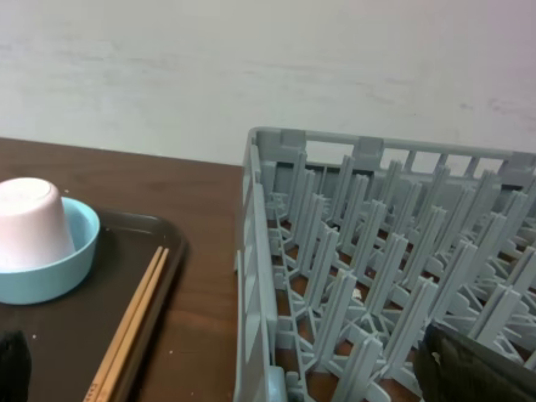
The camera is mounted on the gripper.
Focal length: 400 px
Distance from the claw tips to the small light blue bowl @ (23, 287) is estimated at 262 mm.
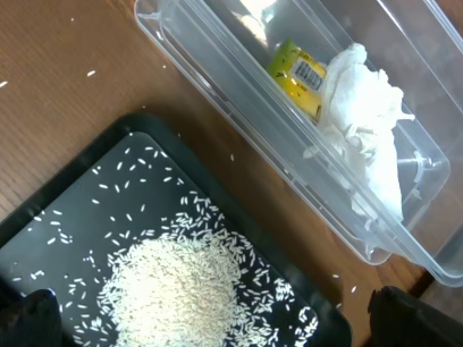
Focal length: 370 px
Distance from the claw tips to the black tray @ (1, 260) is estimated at 245 mm.
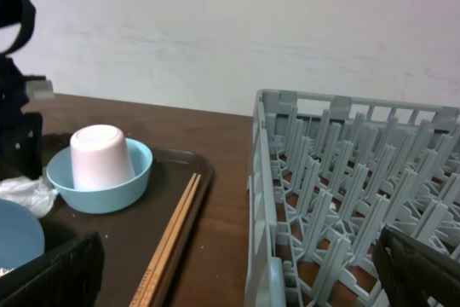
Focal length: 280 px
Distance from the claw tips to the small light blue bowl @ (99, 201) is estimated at 262 mm.
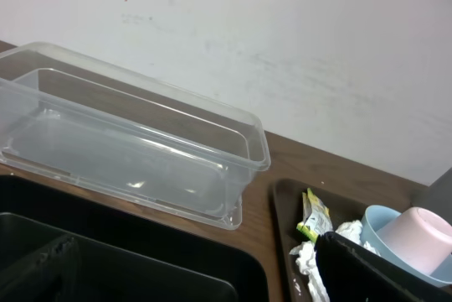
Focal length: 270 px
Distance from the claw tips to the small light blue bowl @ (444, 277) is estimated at 389 mm.
